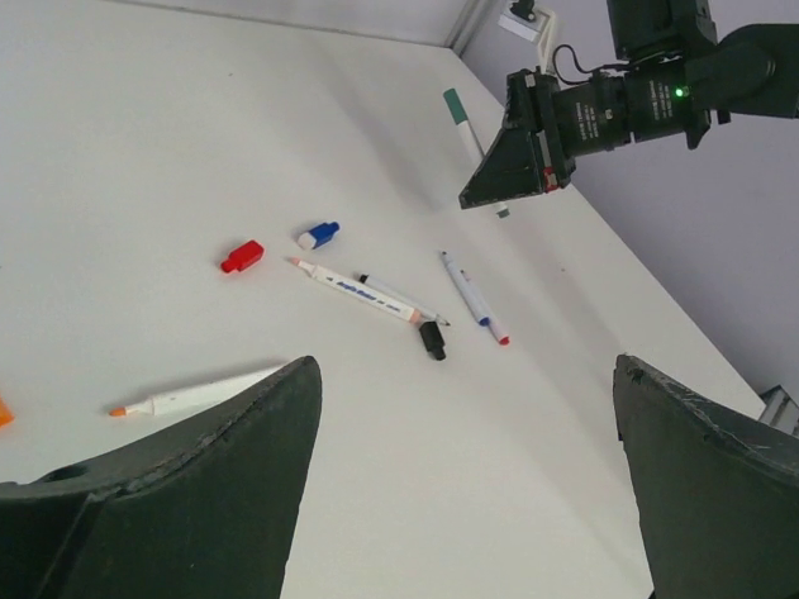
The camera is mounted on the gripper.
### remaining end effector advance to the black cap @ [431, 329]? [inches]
7.5 inches

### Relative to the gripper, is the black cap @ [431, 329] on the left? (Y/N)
Y

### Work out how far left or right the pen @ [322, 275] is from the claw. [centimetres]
Left 11.7 centimetres

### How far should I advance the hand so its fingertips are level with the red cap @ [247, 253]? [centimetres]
20.3 centimetres

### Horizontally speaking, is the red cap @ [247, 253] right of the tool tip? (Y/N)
N

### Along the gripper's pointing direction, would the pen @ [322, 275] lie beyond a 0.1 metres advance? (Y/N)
Y

